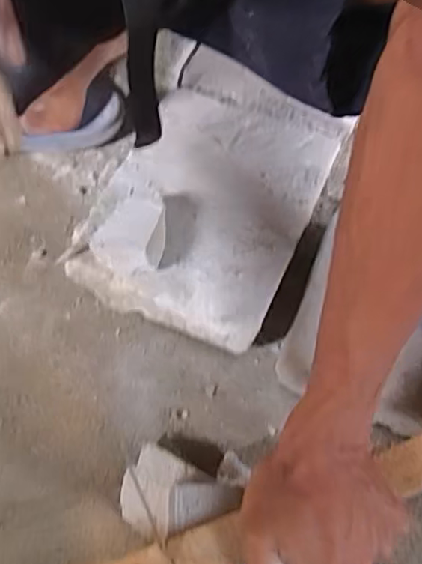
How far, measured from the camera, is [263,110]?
2.170 feet

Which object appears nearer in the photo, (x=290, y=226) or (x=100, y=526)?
(x=100, y=526)

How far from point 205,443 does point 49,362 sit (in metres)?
0.184

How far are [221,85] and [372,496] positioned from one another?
488 millimetres

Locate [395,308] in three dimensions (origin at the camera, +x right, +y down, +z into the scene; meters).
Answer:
(0.095, 0.014, 0.300)

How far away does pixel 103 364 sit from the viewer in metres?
0.577

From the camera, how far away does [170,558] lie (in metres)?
0.344

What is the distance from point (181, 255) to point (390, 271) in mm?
282

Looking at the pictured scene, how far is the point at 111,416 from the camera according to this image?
21.80 inches

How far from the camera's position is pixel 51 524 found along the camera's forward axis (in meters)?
0.502

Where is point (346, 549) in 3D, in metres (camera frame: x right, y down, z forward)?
(0.084, 0.169, 0.348)

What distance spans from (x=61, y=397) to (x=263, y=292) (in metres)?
0.232

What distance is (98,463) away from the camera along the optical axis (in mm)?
533

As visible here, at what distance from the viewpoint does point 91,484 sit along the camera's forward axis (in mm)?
523

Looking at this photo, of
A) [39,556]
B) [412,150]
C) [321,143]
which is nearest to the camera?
[412,150]

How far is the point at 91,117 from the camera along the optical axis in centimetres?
68.0

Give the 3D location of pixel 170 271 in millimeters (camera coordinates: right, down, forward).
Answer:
(-41, -9, 538)

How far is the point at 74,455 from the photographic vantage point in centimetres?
53.4

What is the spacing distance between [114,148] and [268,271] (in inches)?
10.64

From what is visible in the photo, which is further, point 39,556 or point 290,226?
point 290,226

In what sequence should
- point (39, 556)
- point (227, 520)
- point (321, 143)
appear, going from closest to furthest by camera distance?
1. point (227, 520)
2. point (39, 556)
3. point (321, 143)

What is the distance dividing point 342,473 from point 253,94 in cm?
45.7

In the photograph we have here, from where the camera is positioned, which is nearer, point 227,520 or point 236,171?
point 227,520
